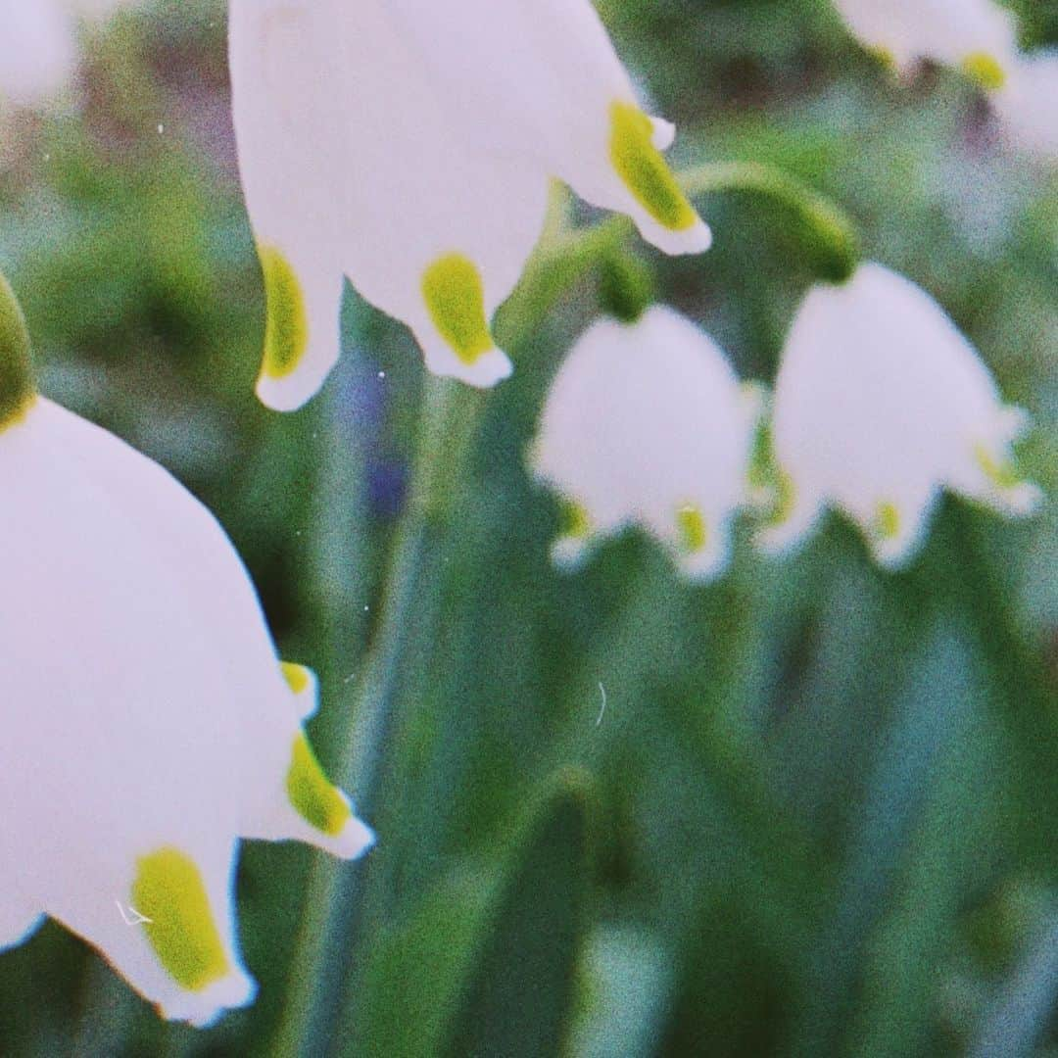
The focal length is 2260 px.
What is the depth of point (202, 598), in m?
0.096
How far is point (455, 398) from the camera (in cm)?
12.8
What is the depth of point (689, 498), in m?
0.143
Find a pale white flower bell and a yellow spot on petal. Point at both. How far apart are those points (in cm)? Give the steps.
Pale white flower bell: at (886, 418), depth ≈ 13.9 cm
Yellow spot on petal: at (179, 918), depth ≈ 9.3 cm
Gap in the image plane ≈ 4.3 cm
Depth gap = 13.9 − 9.3 = 4.6 cm
Straight-line distance = √(gap in the image plane² + depth gap²) = √(4.3² + 4.6²) = 6.3 cm
